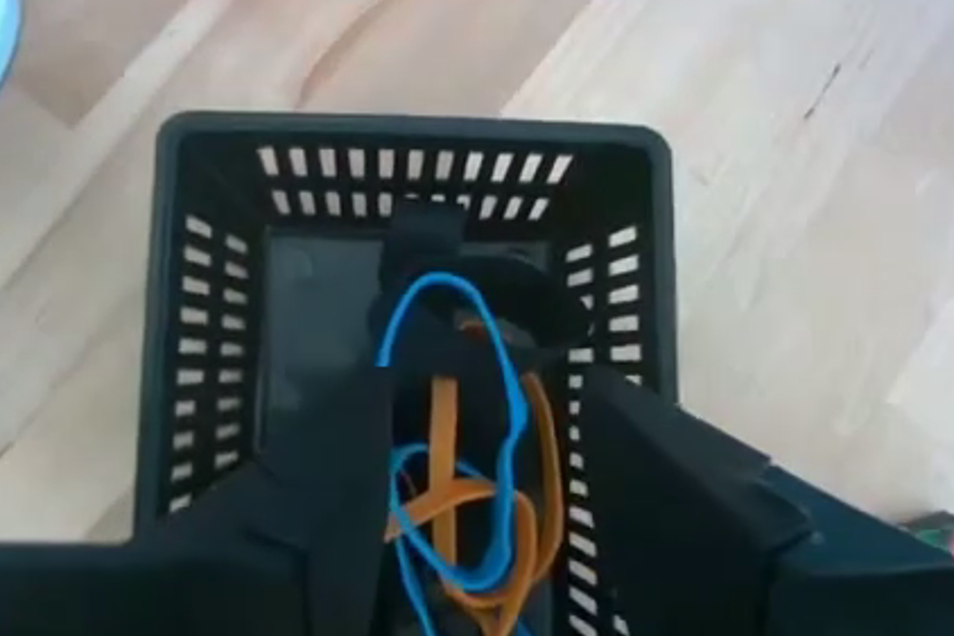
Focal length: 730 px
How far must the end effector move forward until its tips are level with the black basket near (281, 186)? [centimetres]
Around 8.3 centimetres to go.

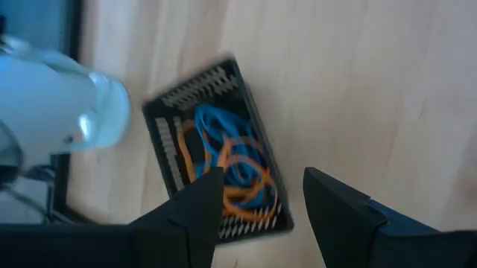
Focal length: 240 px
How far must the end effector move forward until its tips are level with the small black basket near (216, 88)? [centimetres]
Around 14.5 centimetres to go.

